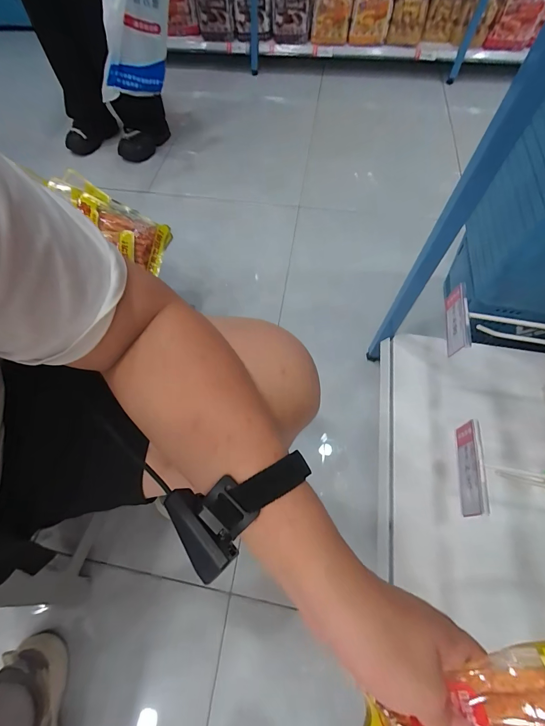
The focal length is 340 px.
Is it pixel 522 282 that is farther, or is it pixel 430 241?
pixel 522 282

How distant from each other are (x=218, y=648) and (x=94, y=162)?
1642 mm

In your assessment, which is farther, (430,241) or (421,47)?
(421,47)

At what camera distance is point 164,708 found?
588 millimetres

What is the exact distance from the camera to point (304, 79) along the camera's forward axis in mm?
1631

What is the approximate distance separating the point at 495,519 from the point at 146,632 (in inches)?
26.49

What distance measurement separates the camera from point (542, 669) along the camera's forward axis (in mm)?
237

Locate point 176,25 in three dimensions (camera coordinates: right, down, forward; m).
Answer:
(-0.436, -1.510, 1.412)

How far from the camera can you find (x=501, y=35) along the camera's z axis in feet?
5.016

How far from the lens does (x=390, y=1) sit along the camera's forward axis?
1.488m

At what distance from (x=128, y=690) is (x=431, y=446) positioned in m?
0.714

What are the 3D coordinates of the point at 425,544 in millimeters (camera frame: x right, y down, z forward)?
(260, 311, 614)

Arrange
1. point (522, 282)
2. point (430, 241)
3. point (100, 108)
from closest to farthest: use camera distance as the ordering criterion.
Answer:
point (430, 241), point (522, 282), point (100, 108)

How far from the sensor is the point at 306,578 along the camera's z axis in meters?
0.225

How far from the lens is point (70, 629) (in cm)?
61.6

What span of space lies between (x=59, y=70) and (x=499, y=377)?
156.0cm

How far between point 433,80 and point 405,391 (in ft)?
5.799

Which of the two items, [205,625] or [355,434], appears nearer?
[205,625]

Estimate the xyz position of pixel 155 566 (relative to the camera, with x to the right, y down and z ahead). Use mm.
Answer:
(-242, 413, 681)

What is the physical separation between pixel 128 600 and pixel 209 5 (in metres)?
2.085

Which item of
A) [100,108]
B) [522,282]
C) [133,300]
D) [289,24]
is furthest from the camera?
[289,24]

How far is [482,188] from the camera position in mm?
508

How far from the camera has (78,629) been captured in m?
0.618
